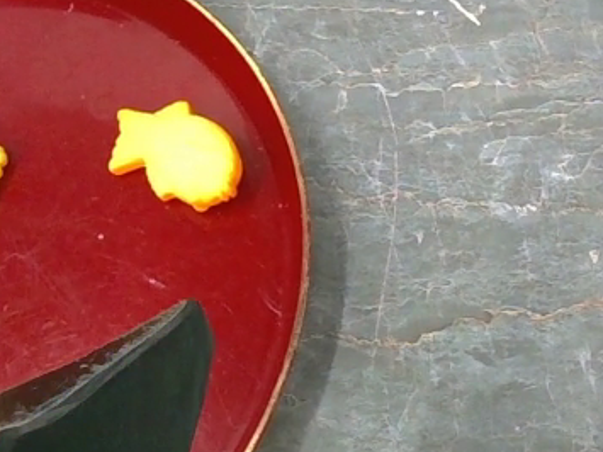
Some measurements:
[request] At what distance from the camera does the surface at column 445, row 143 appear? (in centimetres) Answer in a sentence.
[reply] The surface at column 445, row 143 lies at roughly 31.3 cm from the camera.
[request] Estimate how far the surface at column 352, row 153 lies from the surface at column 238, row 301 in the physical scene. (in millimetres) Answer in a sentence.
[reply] From the surface at column 238, row 301 to the surface at column 352, row 153 it is 79 mm.
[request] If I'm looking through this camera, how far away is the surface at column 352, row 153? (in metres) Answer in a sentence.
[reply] The camera is separated from the surface at column 352, row 153 by 0.316 m.
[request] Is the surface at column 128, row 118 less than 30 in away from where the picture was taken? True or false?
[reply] true
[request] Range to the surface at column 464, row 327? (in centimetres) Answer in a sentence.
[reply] The surface at column 464, row 327 lies at roughly 28.3 cm from the camera.
